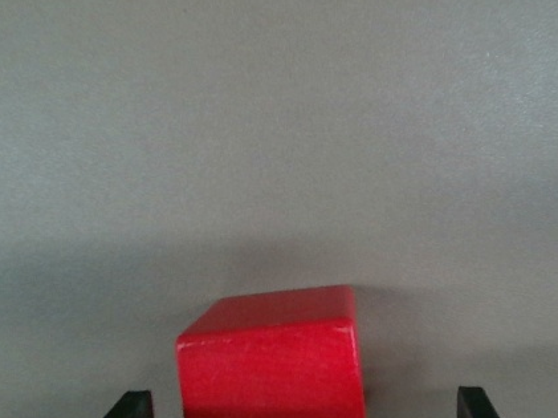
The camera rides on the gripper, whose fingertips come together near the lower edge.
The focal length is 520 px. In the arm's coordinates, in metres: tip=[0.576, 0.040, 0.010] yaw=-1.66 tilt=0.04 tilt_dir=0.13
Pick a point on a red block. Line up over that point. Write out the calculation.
Red block: pixel (267, 361)
Where the gripper would land: (308, 399)
Gap right in the picture ≈ -0.010 m
Gap up in the picture ≈ 0.021 m
Picture right, in the arm's axes = (cos(yaw), sin(yaw)) = (cos(-1.66), sin(-1.66)) = (-0.089, -0.996)
Picture up, in the arm's axes = (-sin(yaw), cos(yaw)) = (0.996, -0.089)
Move = gap right * picture right + gap up * picture up = -0.010 * (-0.089, -0.996) + 0.021 * (0.996, -0.089) = (0.022, 0.008) m
New position = tip + move = (0.576, 0.040) + (0.022, 0.008) = (0.598, 0.048) m
Distance to move = sqrt(0.022^2 + 0.008^2) = 0.023 m
Lined up to begin with (within 0.02 m)? 0.023 >= 0.02, so no
